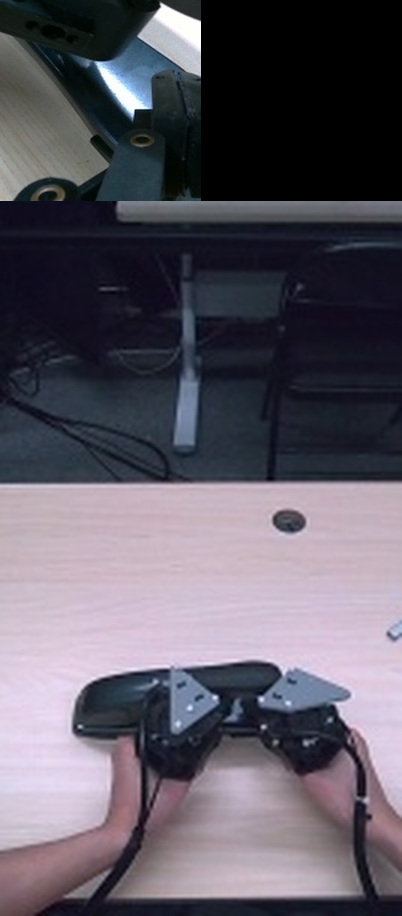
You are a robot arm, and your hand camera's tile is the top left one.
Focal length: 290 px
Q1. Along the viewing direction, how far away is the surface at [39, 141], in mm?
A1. 126 millimeters.

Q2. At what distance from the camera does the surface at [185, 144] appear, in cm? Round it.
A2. 7 centimeters.

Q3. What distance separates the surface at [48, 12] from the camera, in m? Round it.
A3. 0.07 meters.

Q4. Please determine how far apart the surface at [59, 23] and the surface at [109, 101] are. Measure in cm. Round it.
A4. 5 centimeters.

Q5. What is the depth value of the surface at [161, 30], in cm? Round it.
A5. 16 centimeters.

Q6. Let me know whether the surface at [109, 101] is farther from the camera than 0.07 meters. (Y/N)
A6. Y.

